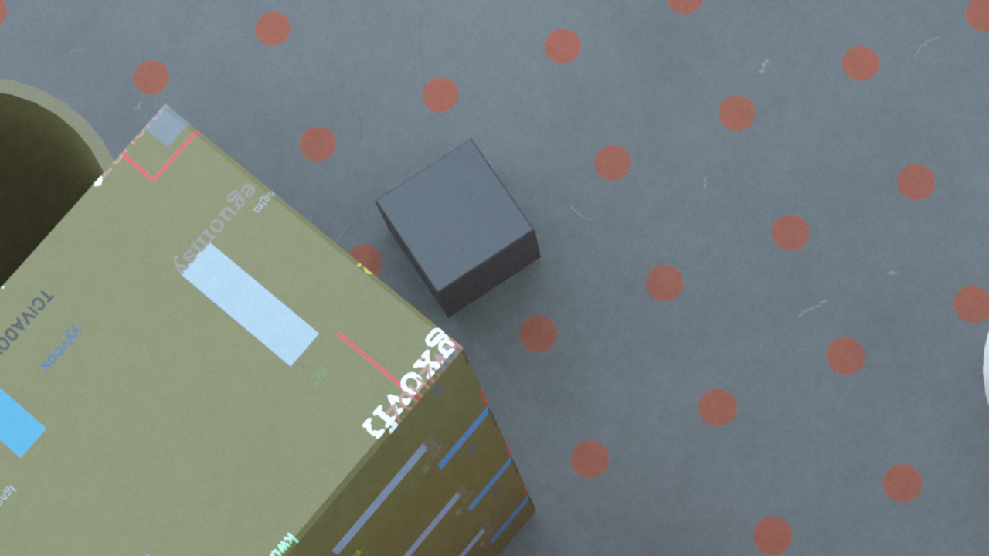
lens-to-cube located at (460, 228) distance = 497 mm
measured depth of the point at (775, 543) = 503 mm
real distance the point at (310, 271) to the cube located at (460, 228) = 183 mm
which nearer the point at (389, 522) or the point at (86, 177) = The point at (389, 522)
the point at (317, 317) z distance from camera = 314 mm
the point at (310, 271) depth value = 315 mm
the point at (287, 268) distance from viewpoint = 316 mm
